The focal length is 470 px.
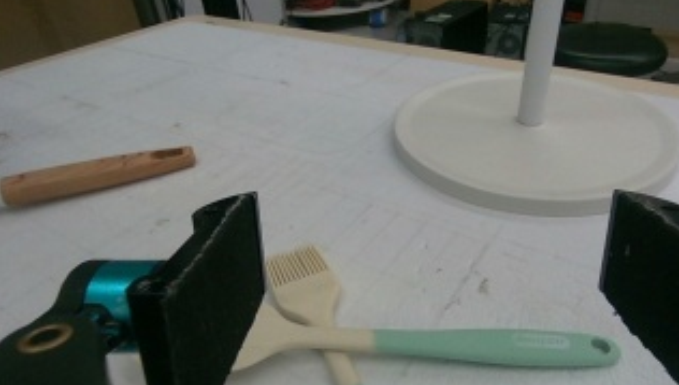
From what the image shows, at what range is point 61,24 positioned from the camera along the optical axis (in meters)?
1.808

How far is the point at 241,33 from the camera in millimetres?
653

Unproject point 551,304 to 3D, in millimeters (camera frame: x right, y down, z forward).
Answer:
(102, 54, 214)

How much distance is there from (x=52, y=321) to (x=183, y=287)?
0.017 metres

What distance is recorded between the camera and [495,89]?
0.399 meters

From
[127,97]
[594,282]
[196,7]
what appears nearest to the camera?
[594,282]

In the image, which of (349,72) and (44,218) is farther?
(349,72)

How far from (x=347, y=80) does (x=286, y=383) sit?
34.2 centimetres

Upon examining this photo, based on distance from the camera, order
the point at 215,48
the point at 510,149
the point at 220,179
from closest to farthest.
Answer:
the point at 510,149, the point at 220,179, the point at 215,48

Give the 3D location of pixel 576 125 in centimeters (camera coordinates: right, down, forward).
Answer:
(17.7, -5.0, 33.3)

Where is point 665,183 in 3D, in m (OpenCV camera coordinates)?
(0.207, -0.006, 0.276)

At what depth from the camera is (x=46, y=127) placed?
1.458ft

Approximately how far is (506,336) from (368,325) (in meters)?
0.062

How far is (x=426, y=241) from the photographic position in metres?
0.262

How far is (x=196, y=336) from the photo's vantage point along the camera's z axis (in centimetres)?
7.4

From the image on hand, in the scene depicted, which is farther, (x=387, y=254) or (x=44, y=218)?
(x=44, y=218)

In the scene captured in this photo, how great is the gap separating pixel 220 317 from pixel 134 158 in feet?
0.961

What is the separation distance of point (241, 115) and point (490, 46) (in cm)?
156.7

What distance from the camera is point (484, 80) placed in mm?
416

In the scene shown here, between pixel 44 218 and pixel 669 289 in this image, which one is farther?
pixel 44 218

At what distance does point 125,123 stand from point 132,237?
0.180 m

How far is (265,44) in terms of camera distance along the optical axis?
607 millimetres

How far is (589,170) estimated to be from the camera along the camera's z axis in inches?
11.16
